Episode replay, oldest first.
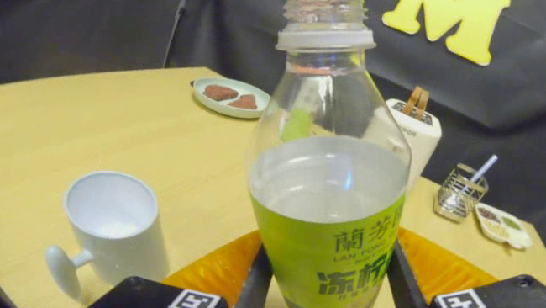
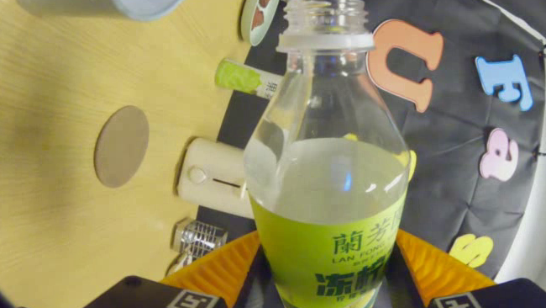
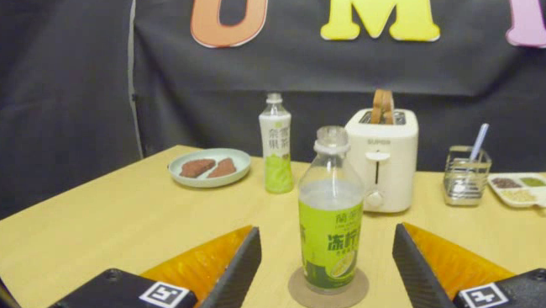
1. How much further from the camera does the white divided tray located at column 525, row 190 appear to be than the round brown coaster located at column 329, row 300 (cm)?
10 cm
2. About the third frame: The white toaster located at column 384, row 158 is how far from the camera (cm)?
39 cm
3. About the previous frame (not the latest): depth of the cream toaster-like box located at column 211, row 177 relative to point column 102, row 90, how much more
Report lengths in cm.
23 cm
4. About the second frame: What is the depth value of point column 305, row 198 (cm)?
8 cm
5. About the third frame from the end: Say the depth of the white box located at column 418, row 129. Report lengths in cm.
38 cm
